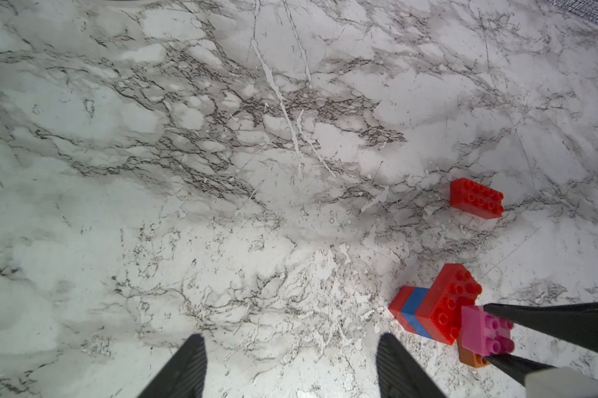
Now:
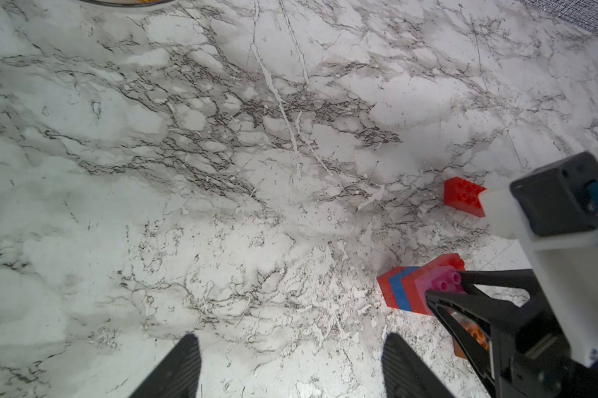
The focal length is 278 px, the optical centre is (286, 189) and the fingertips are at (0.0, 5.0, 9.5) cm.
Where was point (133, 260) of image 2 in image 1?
[128, 266]
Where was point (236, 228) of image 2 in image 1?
[235, 231]
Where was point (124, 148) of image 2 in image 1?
[119, 149]
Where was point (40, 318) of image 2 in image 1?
[31, 326]
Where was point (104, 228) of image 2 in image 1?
[97, 232]
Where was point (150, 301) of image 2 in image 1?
[145, 308]
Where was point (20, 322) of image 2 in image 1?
[10, 330]
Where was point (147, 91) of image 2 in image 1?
[143, 88]
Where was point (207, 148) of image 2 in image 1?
[205, 148]
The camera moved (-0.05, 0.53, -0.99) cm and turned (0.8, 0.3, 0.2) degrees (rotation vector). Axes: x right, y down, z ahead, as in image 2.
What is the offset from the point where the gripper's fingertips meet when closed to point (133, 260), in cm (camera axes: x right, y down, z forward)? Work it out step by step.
Match in image 1: (128, 266)
Lens distortion: small, but non-square pixels can throw off triangulation
Estimated depth ~ 23.1 cm
Right of the camera ~ -12.8 cm
Down from the camera ~ 5.6 cm
From the fingertips = (right, down, depth) - fingertips = (-12.8, 5.6, 23.1) - (0.0, 5.0, 9.5) = (-12.8, 0.6, 13.6) cm
Between the fingers? no
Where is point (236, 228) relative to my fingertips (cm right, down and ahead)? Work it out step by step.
Match in image 1: (235, 231)
Lens distortion: small
Without the rotation = (235, 231) rotated by (-0.8, -0.3, -0.2) degrees = (234, 235)
Disparity in y = 235 - 228 = 7 px, too small to triangulate
Estimated depth ~ 26.4 cm
Right of the camera ~ -4.8 cm
Down from the camera ~ 3.5 cm
From the fingertips = (right, down, depth) - fingertips = (-4.8, 3.5, 26.4) - (0.0, 5.0, 9.5) = (-4.8, -1.5, 16.9) cm
Between the fingers? no
